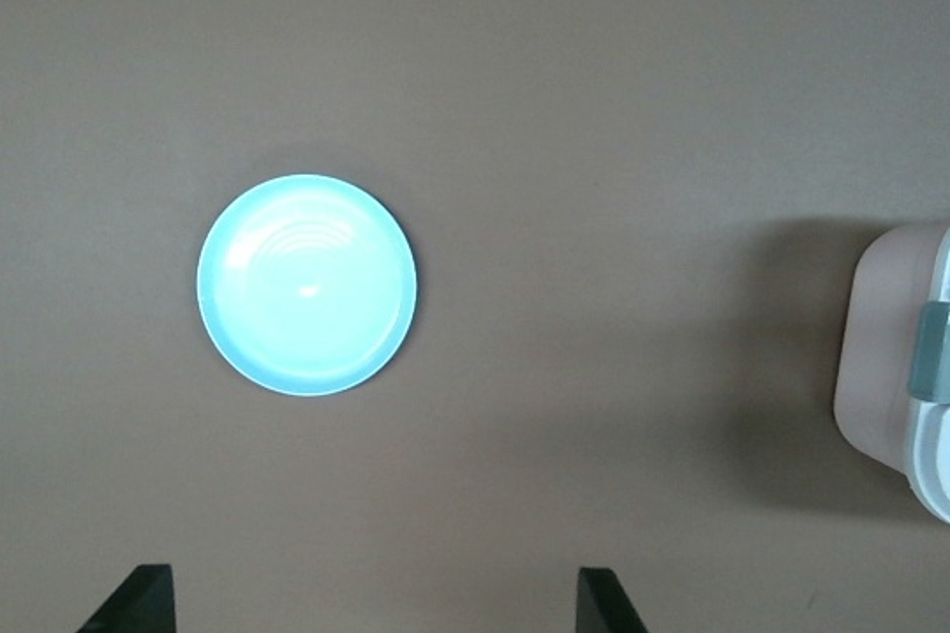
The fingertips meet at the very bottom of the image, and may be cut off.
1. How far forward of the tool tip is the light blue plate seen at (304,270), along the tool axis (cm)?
43.0
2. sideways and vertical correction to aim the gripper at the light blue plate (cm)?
left: 8.8; up: 9.1
